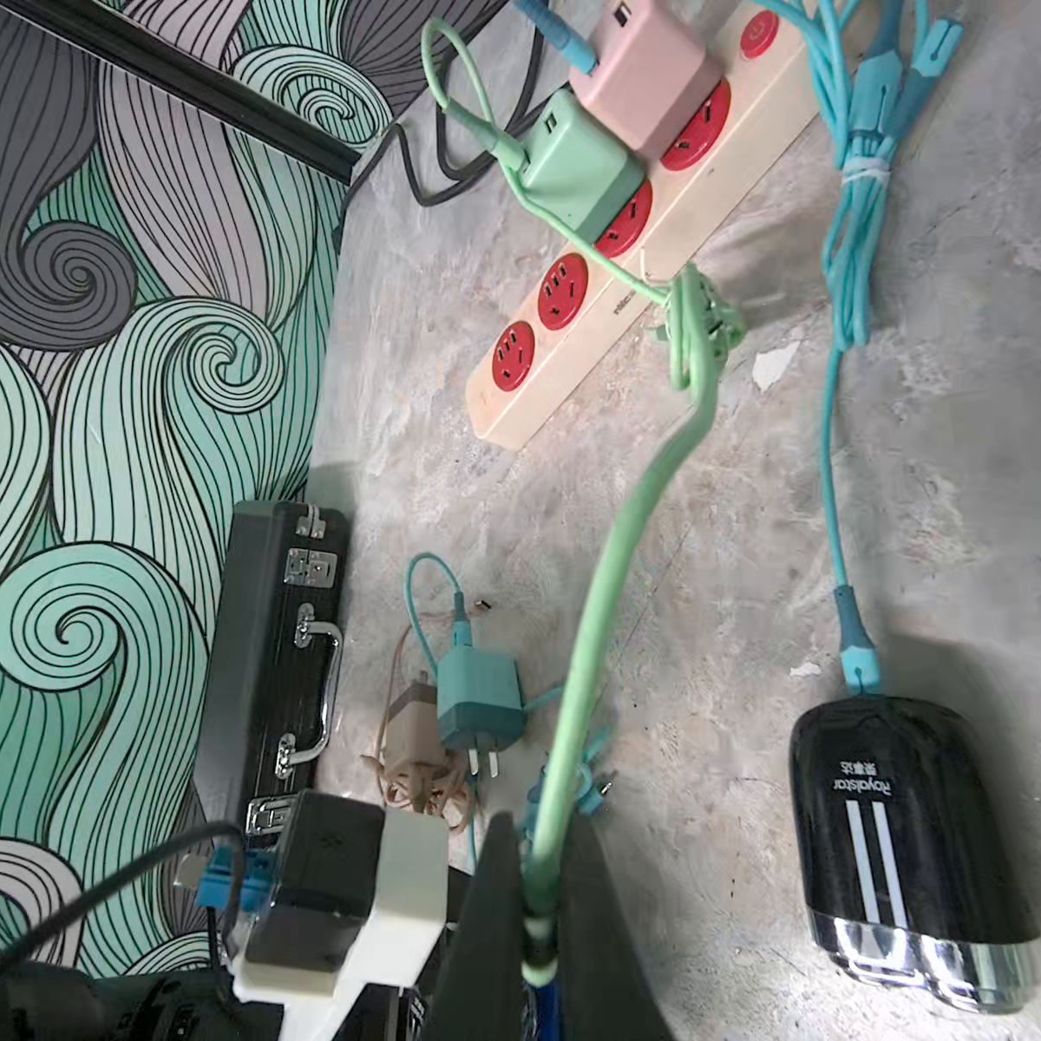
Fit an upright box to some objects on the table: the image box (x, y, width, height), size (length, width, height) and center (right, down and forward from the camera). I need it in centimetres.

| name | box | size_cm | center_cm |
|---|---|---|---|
| black electric shaver | [790, 695, 250, 317] | [6.9, 4.9, 3.1] | [11.1, 8.4, 16.7] |

